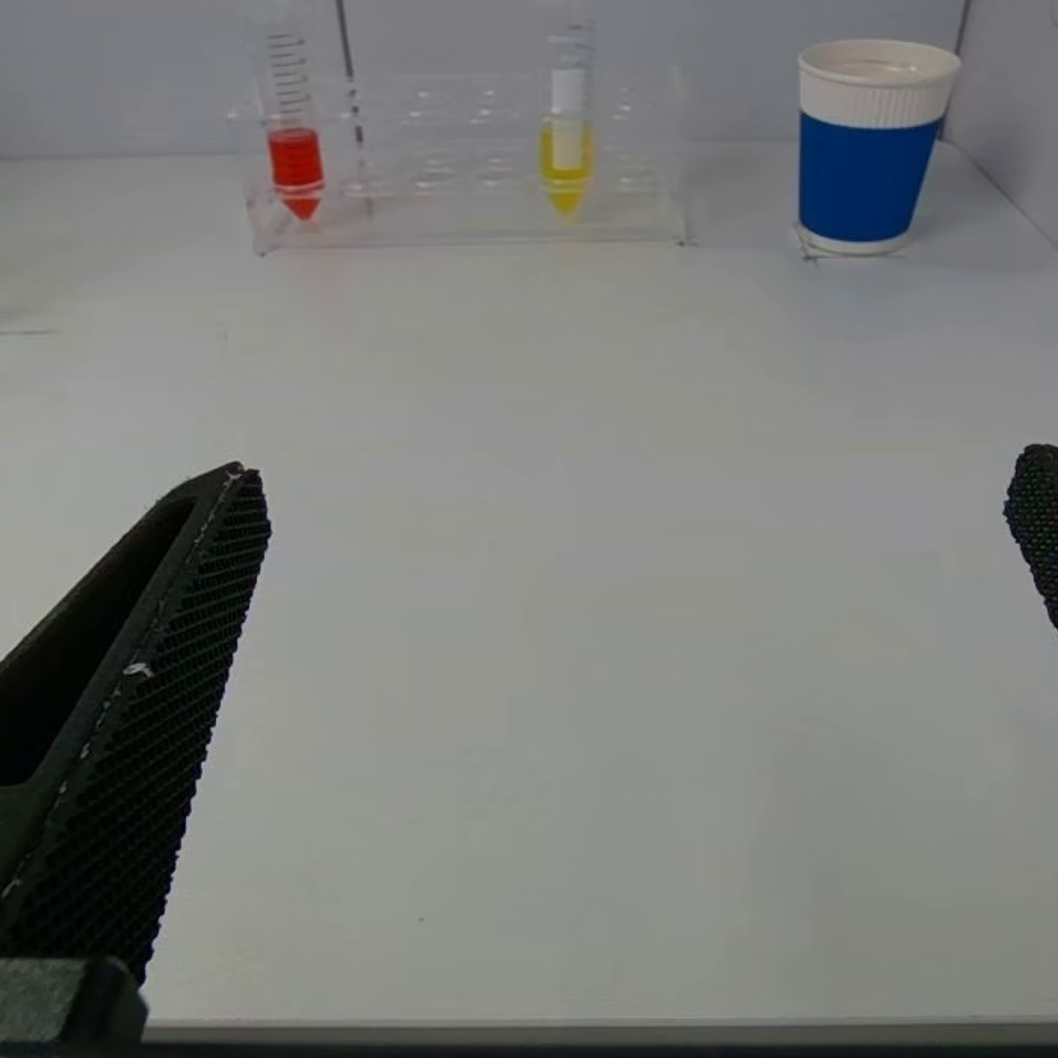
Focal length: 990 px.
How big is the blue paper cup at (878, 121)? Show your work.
Actual size ≈ 10.9 cm
Edge pixels: (878, 40), (878, 253)
Size in pixels = 253 - 40 = 213 px
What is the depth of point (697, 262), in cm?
51.5
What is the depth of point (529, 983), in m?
0.218
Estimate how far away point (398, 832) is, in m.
0.249
